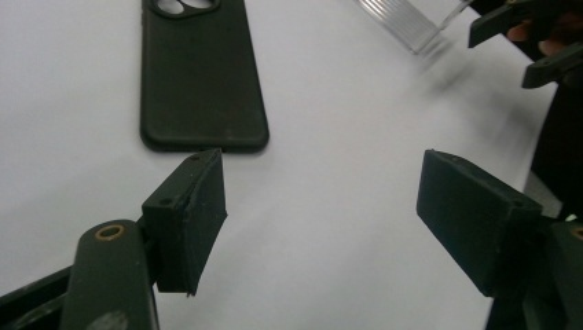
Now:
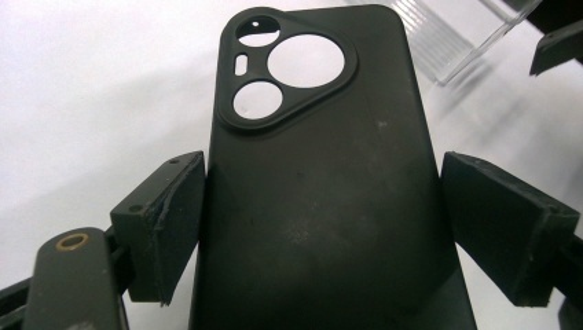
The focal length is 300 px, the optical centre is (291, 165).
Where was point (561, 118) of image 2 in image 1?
[503, 84]
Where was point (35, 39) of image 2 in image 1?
out of view
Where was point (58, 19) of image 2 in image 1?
out of view
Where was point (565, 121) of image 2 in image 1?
[506, 87]
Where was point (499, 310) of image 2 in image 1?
hidden
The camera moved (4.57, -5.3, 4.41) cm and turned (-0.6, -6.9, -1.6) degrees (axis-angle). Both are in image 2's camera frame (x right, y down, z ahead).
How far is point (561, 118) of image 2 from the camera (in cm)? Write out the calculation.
Same point in image 1: (503, 84)
Lens distortion: small
Corrected for the turn = (503, 84) rotated by (0.6, 6.9, 1.6) degrees = (566, 79)
Disparity in y = 79 − 118 = -39 px
Pixels from centre = 79 − 165 = -86 px
Depth = (focal length × move down − pixels from centre × move ahead) ÷ disparity = (300 × (-5.3) − (-86) × 4.41) ÷ (-39) = (-1590 − (-379.26)) ÷ (-39) = -1210.74 ÷ (-39) = 31.0 cm
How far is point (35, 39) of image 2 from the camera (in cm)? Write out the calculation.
Same point in image 1: out of view, so can't triangulate
Depth ≈ 17.9 cm
